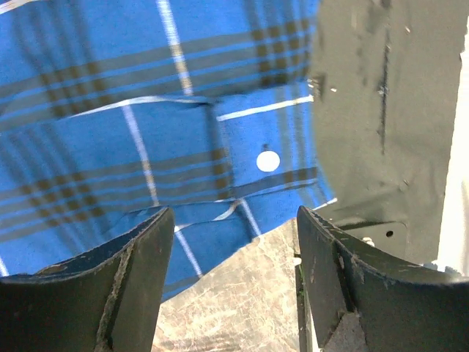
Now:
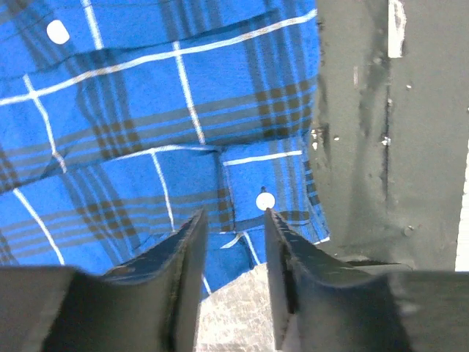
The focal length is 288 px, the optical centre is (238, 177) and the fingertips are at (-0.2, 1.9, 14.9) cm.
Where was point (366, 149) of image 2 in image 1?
[364, 101]
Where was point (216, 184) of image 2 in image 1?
[209, 143]
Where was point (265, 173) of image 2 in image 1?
[268, 127]
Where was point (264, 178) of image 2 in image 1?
[267, 134]
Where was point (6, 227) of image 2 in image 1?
out of view
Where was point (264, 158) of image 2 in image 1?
[269, 107]
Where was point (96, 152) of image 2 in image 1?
[45, 109]
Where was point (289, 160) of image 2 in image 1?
[297, 109]
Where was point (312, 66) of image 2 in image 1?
[312, 1]
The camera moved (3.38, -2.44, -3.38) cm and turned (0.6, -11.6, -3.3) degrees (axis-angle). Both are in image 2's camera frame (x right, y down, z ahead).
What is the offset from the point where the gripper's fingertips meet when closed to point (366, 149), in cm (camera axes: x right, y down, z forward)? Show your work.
In image 1: (364, 101)
Lens distortion: small
Corrected for the turn = (364, 101) rotated by (-0.6, 11.6, 3.3) degrees = (446, 105)
Parallax in x = 446 - 366 = 80 px
Pixels from centre = 446 - 238 = 208 px
Depth = (focal length · move right - pixels from centre · move ahead) / parallax = (288 · 3.38 - 208 · (-3.38)) / 80 = (973.44 - (-703.04)) / 80 = 1676.48 / 80 = 21.0 cm
Right of the camera = (x - centre x) · depth / focal length = (366 - 238) · 21.0 / 288 = 9.3 cm
Down from the camera = (y - centre y) · depth / focal length = (149 - 177) · 21.0 / 288 = -2.0 cm
From the fingertips = (right, down, depth) - fingertips = (9.3, -2.0, 21.0) - (-0.2, 1.9, 14.9) = (9.5, -3.9, 6.1) cm
Between the fingers? no
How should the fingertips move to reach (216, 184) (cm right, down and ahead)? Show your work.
In image 1: (209, 143)
Lens distortion: small
Corrected for the turn = (209, 143) rotated by (-0.6, 11.6, 3.3) degrees = (269, 146)
Parallax in x = 269 - 216 = 53 px
Pixels from centre = 269 - 238 = 31 px
Depth = (focal length · move right - pixels from centre · move ahead) / parallax = (288 · 3.38 - 31 · (-3.38)) / 53 = (973.44 - (-104.78)) / 53 = 1078.22 / 53 = 20.3 cm
Right of the camera = (x - centre x) · depth / focal length = (216 - 238) · 20.3 / 288 = -1.6 cm
Down from the camera = (y - centre y) · depth / focal length = (184 - 177) · 20.3 / 288 = 0.5 cm
From the fingertips = (right, down, depth) - fingertips = (-1.6, 0.5, 20.3) - (-0.2, 1.9, 14.9) = (-1.4, -1.4, 5.4) cm
Between the fingers? no
